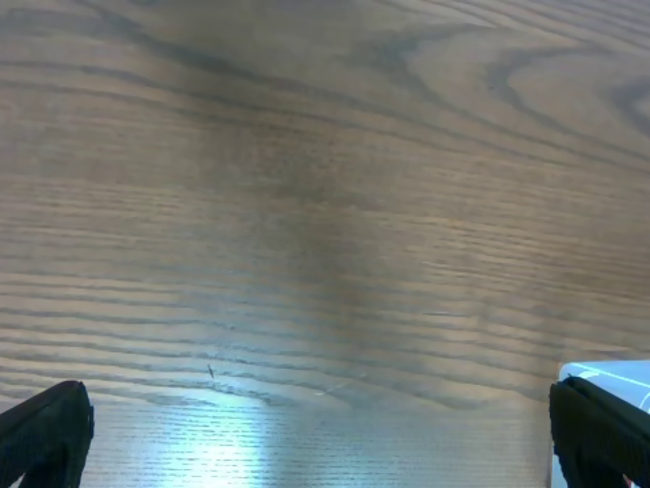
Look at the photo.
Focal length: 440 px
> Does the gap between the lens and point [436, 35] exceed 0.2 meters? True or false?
True.
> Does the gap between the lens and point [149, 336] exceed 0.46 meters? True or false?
False.
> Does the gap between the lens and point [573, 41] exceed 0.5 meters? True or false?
False.
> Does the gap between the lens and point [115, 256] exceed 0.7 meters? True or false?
False.
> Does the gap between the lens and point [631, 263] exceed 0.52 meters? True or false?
False.
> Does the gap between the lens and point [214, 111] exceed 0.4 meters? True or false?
False.
